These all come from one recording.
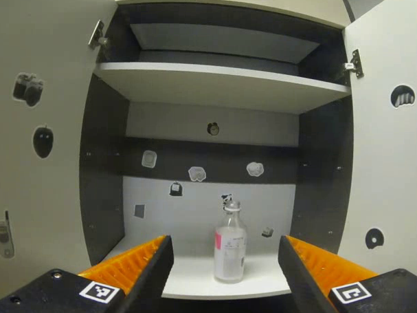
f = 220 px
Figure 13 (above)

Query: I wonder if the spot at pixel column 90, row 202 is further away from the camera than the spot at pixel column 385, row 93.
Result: yes
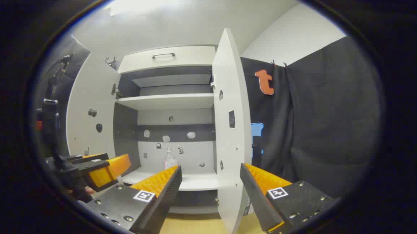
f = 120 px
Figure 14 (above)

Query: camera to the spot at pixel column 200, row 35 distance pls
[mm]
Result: approximately 1196 mm
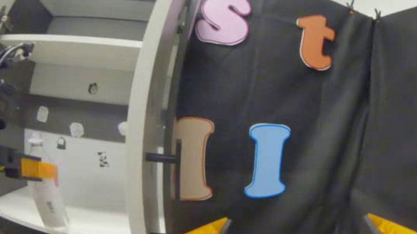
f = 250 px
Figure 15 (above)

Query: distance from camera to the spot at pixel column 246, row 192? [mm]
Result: approximately 843 mm
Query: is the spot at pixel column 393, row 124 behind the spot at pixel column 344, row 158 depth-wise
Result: no
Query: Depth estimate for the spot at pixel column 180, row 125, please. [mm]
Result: approximately 826 mm
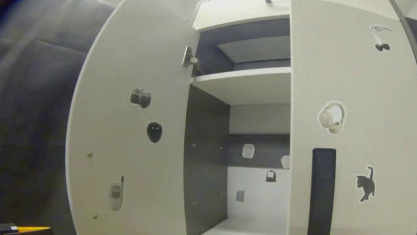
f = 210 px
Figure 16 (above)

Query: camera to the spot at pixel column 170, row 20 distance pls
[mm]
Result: approximately 386 mm
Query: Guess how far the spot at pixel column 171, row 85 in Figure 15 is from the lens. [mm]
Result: approximately 445 mm
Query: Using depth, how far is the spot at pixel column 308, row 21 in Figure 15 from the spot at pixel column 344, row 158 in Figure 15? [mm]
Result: approximately 639 mm
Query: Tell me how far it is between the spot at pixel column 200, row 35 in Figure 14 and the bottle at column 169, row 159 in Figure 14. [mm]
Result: approximately 1654 mm
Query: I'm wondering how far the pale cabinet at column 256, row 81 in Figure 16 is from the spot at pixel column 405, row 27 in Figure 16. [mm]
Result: approximately 381 mm
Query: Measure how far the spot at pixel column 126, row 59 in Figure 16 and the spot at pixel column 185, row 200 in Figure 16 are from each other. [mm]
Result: approximately 353 mm
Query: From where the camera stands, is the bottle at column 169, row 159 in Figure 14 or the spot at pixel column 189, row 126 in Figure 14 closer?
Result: the bottle at column 169, row 159 in Figure 14
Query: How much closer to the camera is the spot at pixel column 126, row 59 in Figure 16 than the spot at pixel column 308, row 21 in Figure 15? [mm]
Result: 539 mm
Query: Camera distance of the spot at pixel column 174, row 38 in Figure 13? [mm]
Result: approximately 496 mm
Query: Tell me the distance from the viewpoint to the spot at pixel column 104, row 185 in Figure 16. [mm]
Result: approximately 254 mm
